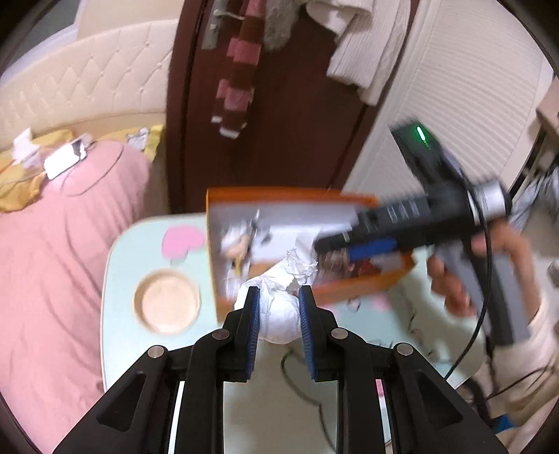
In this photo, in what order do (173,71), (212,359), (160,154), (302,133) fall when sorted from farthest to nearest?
(302,133)
(160,154)
(173,71)
(212,359)

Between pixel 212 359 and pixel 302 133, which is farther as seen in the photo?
pixel 302 133

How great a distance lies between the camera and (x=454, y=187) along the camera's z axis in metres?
0.103

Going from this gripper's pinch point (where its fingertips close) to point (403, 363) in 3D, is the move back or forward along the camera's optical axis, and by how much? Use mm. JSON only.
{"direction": "back", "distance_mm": 74}

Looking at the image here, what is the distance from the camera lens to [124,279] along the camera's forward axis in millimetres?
202

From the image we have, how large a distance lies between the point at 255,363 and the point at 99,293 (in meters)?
0.303

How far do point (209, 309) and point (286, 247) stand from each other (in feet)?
0.424

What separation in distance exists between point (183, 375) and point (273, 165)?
33.97 inches

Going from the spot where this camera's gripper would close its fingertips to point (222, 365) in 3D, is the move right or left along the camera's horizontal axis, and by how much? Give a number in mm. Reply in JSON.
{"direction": "left", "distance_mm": 20}

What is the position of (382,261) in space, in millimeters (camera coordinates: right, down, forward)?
(140, 33, 269)

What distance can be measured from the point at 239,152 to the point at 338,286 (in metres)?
0.718

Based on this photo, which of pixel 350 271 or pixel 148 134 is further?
pixel 148 134

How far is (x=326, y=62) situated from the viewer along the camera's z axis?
1.790ft

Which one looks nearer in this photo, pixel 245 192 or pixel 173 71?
pixel 245 192

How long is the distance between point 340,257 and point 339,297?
4.8cm

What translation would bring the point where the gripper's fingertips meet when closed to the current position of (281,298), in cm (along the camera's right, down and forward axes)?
(0.1, 0.0, -0.9)

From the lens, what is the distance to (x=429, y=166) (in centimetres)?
12.6

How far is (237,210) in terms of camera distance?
0.247 m

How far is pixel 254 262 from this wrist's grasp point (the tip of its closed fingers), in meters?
0.125

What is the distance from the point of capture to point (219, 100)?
56.7 centimetres

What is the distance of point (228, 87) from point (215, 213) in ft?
1.590

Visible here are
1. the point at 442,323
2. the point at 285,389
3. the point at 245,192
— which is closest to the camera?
the point at 285,389

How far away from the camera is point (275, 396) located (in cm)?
16.8

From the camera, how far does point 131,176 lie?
0.456 meters

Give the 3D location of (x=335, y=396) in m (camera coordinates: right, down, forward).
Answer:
(0.058, 0.167, 0.176)

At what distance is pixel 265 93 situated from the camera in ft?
1.998

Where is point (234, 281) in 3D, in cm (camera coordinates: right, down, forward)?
(-4.8, 4.6, 22.1)
